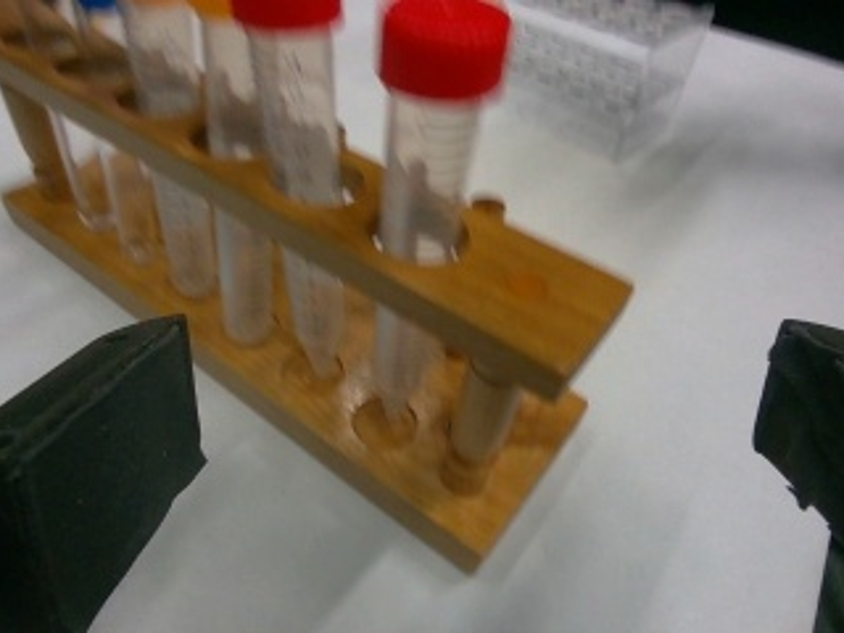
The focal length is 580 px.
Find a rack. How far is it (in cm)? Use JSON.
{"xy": [520, 307], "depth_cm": 11.2}
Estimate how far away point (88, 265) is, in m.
0.215
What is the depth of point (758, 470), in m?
0.193
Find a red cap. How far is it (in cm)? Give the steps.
Pixel: (444, 48)
Opposite edges: (381, 50), (505, 50)
Size in the image = 505 - 381 = 124 px
True size ~ 2.0 cm
Depth = focal length * true size / size in the image = 580 * 2.0 / 124 = 9.4 cm
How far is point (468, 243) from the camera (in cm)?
12.6
